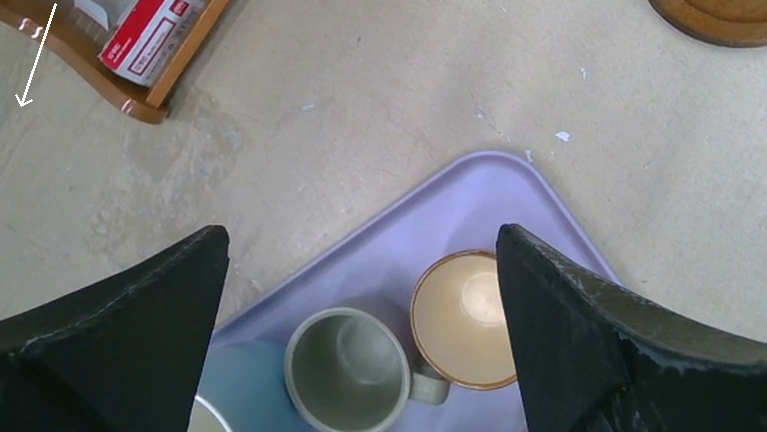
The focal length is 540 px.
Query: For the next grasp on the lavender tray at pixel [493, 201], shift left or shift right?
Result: right
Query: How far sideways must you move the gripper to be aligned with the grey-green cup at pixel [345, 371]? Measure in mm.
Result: 18 to the left
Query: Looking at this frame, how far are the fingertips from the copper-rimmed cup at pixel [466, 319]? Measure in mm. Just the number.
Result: 165
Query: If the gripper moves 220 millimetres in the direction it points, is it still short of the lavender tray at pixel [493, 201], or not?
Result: No.
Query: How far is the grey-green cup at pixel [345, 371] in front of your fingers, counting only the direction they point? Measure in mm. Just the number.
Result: 32
